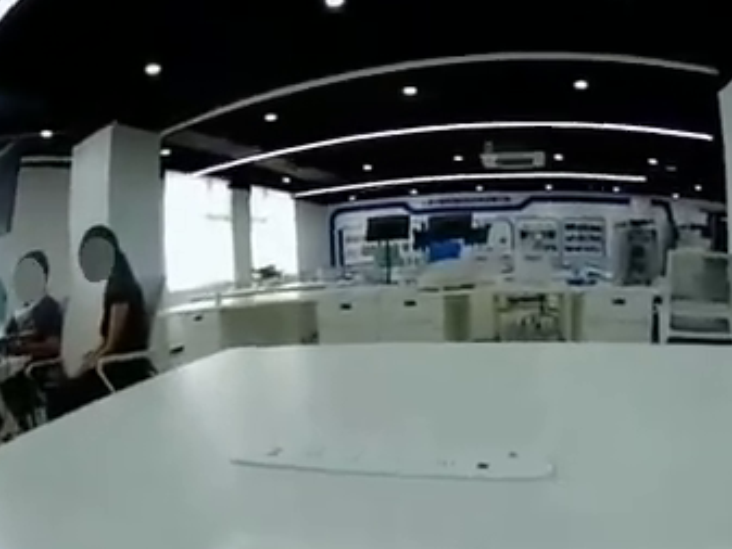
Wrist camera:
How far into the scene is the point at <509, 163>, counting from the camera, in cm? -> 530.0 cm
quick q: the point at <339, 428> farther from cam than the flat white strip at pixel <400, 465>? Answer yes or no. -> Yes
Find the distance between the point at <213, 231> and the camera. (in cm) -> 617.5 cm
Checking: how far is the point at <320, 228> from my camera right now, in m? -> 6.398 m
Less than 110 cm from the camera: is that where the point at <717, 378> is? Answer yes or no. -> Yes
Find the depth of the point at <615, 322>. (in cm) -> 230.6 cm
